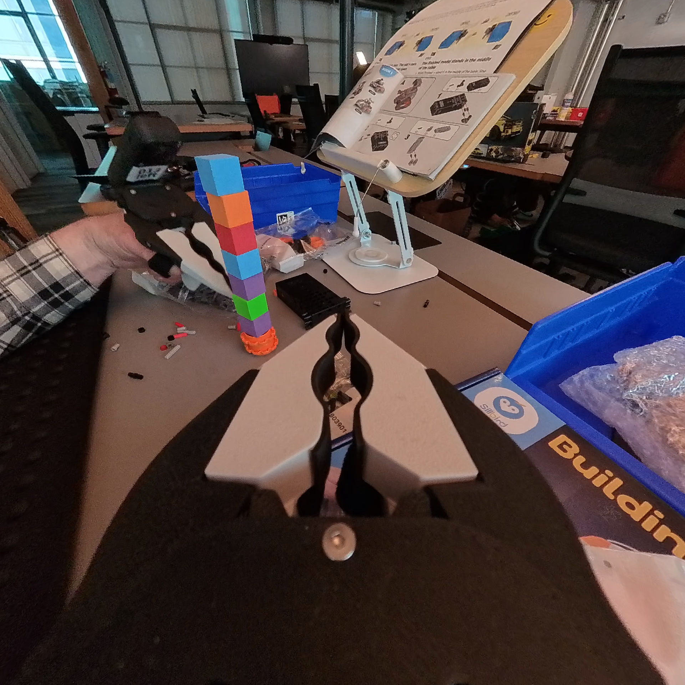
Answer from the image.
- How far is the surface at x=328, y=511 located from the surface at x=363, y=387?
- 10.6 cm
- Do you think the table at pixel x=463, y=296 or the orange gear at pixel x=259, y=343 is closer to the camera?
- the orange gear
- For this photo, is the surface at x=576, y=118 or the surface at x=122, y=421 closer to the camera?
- the surface at x=122, y=421
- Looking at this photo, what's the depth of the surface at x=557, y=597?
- 4.3 cm
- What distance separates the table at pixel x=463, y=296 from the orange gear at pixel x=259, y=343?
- 32.4 cm
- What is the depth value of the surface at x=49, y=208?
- 309.6 cm
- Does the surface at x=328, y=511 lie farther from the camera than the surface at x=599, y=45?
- nope
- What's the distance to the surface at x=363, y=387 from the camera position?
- 10.2 cm
